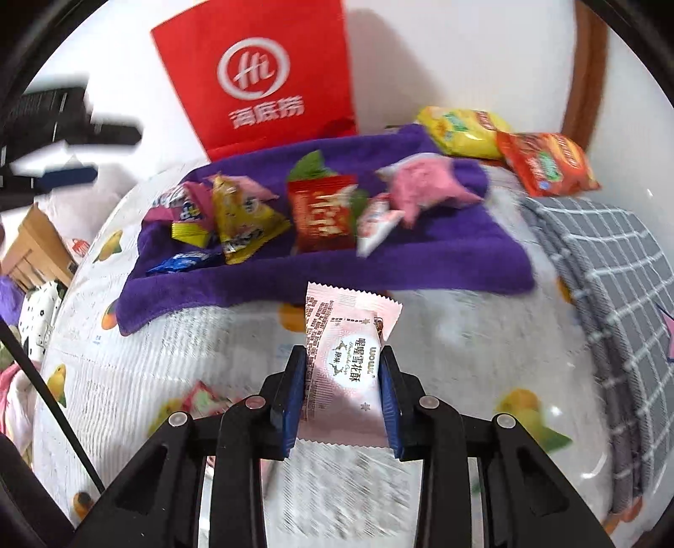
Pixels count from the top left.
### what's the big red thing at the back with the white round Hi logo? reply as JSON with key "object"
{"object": "bag"}

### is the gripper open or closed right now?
It's closed on a packet, which keeps the jaws apart.

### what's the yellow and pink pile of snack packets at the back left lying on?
on the purple towel

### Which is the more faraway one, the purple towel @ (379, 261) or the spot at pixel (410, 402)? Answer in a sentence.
For the purple towel @ (379, 261) versus the spot at pixel (410, 402), the deeper object is the purple towel @ (379, 261).

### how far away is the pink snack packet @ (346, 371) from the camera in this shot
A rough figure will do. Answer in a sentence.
From the viewpoint of this photo, the pink snack packet @ (346, 371) is 10 cm away.

